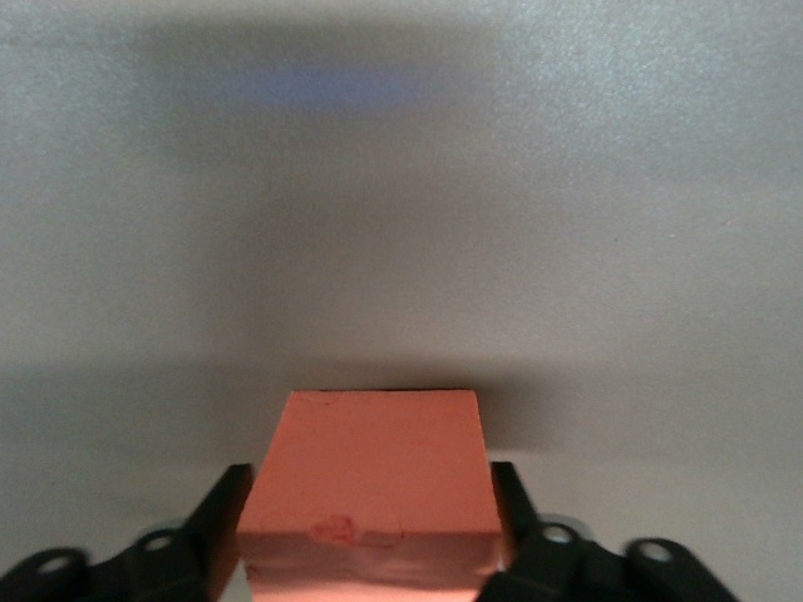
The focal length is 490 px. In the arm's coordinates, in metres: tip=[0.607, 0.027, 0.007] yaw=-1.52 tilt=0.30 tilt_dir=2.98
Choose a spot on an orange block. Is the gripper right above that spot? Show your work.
Orange block: at (370, 475)
Going straight down, the gripper lands at: (377, 449)
Gap right in the picture ≈ 0.003 m
Gap up in the picture ≈ 0.024 m, ignoring height (the point only appears below the landing spot because of the viewpoint)
Picture right, in the arm's axes = (cos(yaw), sin(yaw)) = (cos(-1.52), sin(-1.52)) = (0.051, -0.999)
Picture up, in the arm's axes = (-sin(yaw), cos(yaw)) = (0.999, 0.051)
Move = gap right × picture right + gap up × picture up = 0.003 × (0.051, -0.999) + 0.024 × (0.999, 0.051) = (0.024, -0.002) m
New position = tip + move = (0.607, 0.027) + (0.024, -0.002) = (0.631, 0.025) m
Distance to move = √(0.024² + (-0.002)²) = 0.024 m
Lined up (within 0.02 m)? 0.024 ≥ 0.02, so no
